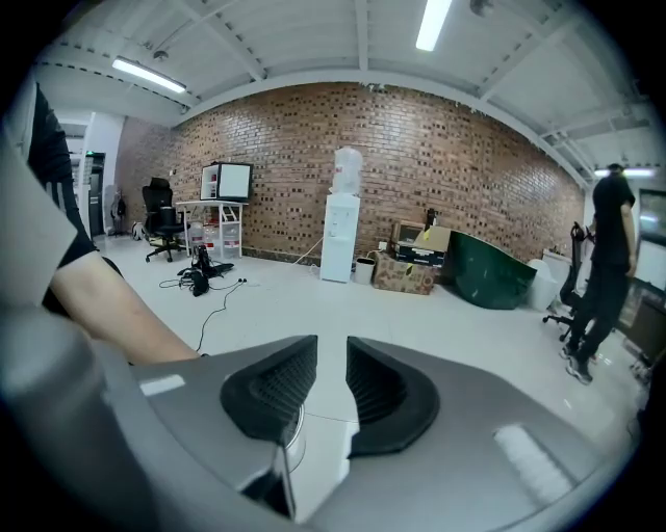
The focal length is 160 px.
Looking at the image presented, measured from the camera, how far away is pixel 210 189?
1.670 m

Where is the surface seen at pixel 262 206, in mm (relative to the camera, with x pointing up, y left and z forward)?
(715, 918, 1903)

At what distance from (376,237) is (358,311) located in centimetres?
98.7

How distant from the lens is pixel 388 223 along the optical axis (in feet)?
5.631

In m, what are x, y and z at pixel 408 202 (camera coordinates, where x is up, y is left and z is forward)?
(0.661, -0.854, 1.612)

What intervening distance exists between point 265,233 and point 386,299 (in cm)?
168.4

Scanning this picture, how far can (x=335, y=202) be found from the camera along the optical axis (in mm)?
1352

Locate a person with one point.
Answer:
[598,274]

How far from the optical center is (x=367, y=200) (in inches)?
66.33

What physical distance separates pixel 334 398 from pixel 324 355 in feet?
0.724

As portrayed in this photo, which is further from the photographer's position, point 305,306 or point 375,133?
point 375,133

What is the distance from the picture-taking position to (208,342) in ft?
2.032

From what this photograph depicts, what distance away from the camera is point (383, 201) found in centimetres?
165.8

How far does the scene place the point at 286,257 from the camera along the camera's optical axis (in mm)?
2014

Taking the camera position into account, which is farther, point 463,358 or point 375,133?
point 375,133

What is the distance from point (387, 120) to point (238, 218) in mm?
2227

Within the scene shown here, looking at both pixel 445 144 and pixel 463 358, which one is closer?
pixel 463 358

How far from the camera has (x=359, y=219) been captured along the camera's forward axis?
1761mm
